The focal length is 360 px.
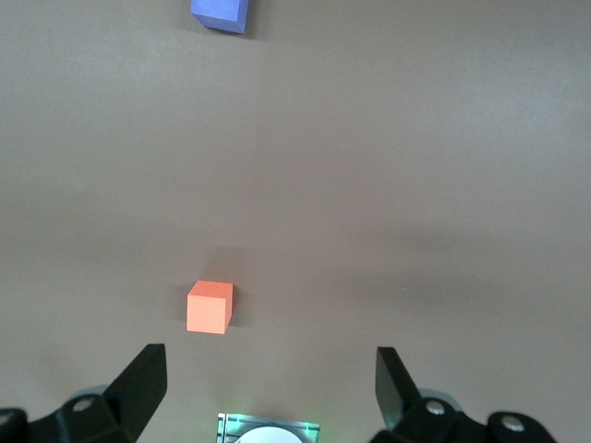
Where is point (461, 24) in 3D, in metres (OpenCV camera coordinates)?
(0.234, -0.285, 0.507)

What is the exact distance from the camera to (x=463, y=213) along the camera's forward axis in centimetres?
57.6

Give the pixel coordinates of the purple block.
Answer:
(220, 14)

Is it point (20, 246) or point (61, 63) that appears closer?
point (61, 63)

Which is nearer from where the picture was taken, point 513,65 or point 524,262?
point 513,65

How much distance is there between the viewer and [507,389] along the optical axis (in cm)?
65.8

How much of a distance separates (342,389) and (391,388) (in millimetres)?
600

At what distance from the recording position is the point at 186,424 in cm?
68.5

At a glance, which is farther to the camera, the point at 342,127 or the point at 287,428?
the point at 287,428

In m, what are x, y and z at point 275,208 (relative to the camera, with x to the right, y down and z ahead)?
(-0.036, -0.024, 0.576)

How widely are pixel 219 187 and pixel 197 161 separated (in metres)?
0.052

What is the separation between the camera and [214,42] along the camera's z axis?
0.515 m

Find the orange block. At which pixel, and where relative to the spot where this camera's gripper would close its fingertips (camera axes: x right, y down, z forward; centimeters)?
(211,305), offset (-12.5, 7.0, 39.4)

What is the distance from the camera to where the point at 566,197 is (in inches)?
22.41

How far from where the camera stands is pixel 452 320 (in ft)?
2.046

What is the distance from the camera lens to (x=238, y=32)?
508 mm

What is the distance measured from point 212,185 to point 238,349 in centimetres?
29.9

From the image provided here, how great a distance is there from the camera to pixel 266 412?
0.677 m

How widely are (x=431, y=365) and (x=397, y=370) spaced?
1.964 feet
